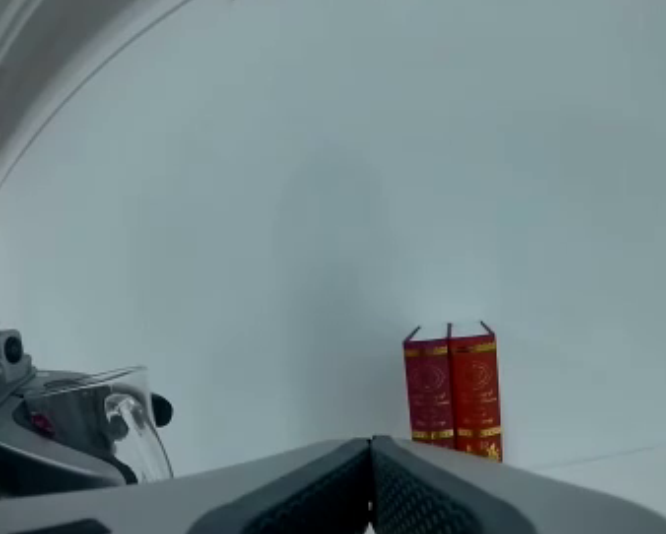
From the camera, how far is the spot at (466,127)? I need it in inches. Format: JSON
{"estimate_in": 17.9}

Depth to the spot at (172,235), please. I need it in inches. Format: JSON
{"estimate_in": 26.7}

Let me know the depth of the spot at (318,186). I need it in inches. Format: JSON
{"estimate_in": 21.5}

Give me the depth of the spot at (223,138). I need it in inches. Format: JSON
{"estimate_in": 25.4}

